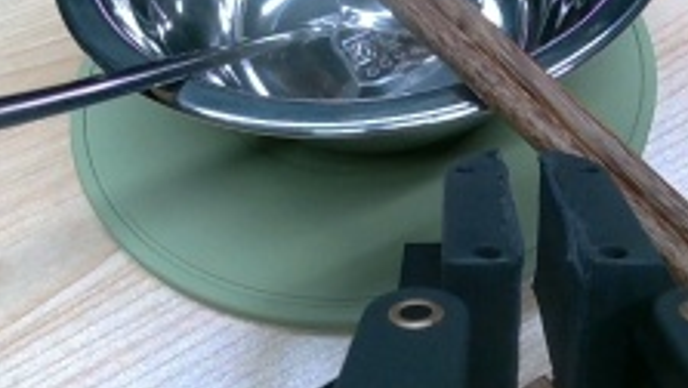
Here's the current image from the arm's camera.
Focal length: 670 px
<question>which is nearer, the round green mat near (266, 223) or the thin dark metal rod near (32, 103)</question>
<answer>The thin dark metal rod</answer>
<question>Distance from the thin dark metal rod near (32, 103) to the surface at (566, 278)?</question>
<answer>Around 8.0 centimeters</answer>
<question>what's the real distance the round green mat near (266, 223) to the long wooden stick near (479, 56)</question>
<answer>Around 7.6 centimeters</answer>
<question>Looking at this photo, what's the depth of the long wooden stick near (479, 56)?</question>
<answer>Around 10.7 centimeters</answer>
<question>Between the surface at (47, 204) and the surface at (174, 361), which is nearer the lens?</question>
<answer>The surface at (174, 361)</answer>
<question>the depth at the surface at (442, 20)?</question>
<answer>Around 11.2 centimeters</answer>
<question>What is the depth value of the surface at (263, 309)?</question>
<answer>Around 15.5 centimeters</answer>
